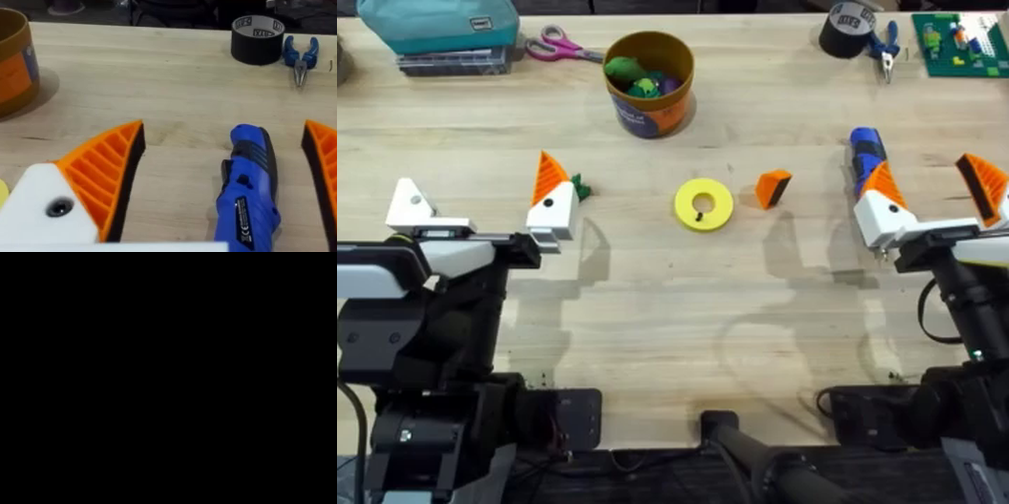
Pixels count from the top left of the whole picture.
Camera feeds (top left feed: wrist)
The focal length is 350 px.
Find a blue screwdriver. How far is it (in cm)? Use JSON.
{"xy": [247, 199], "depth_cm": 30.3}
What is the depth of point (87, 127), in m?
0.436
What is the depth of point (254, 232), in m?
0.278
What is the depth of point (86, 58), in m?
0.570
